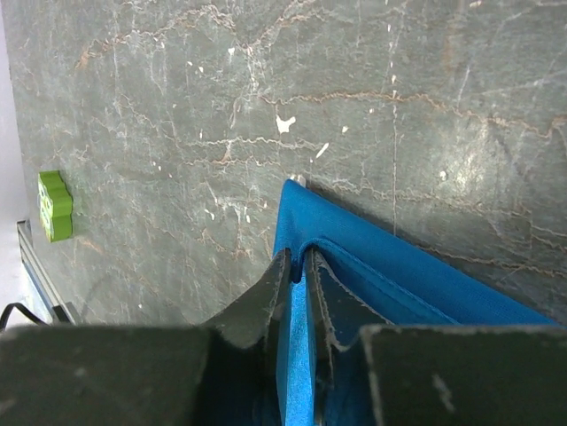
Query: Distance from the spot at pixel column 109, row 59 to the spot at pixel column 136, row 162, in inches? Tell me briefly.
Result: My estimate is 2.9 inches.
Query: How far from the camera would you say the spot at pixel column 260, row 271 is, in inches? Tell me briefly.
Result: I'd say 7.4 inches.
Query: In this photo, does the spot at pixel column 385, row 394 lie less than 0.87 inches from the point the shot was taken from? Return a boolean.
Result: False
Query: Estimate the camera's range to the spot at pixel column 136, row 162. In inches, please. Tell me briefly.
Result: The camera is 10.6 inches from the spot at pixel column 136, row 162.
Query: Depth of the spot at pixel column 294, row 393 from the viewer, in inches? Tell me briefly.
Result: I'd say 6.7 inches.
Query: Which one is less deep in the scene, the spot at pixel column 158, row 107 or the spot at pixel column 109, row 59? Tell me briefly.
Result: Closer: the spot at pixel column 158, row 107
